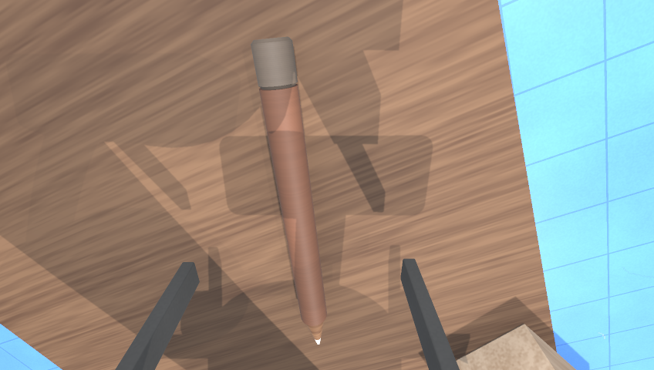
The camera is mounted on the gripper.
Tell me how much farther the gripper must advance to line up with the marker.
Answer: Around 1.1 cm forward.
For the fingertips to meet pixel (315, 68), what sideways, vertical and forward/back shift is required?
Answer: You'd move 0.6 cm right, 6.2 cm up and 2.3 cm forward.
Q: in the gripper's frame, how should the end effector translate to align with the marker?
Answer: Roughly 0.2 cm left and 3.1 cm up.
